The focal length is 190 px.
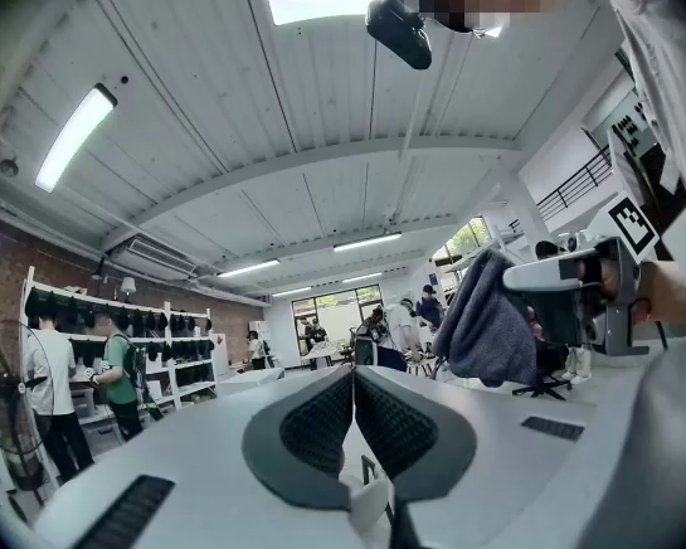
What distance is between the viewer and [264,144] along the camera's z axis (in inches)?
58.55

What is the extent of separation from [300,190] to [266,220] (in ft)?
2.568

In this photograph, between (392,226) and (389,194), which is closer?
(389,194)

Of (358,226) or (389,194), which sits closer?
(389,194)

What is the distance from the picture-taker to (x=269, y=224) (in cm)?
278.5

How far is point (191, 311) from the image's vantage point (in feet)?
11.124

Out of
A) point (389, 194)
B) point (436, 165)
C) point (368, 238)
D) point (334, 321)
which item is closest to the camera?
point (436, 165)

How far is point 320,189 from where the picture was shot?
227.0 cm

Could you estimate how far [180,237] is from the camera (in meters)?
2.426

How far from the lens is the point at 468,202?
2.950 meters

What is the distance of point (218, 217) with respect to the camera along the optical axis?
2.299 metres

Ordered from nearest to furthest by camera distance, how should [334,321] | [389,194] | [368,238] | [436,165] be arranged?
1. [436,165]
2. [389,194]
3. [368,238]
4. [334,321]

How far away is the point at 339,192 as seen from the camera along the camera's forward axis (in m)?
2.380

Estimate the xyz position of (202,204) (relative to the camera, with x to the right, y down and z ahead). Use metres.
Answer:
(-1.740, -0.854, 1.978)

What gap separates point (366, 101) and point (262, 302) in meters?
4.709

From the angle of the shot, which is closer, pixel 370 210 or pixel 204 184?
pixel 204 184

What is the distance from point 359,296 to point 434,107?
4.171 metres

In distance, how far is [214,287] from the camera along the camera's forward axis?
400.7 centimetres

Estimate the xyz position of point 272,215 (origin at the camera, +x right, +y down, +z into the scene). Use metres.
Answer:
(-1.015, -0.838, 2.591)

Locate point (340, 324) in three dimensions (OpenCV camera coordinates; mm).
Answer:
(-71, 1274, 4761)

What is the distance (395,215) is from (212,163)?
2.807 metres

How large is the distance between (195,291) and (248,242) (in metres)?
1.846

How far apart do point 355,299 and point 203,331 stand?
3.474 metres
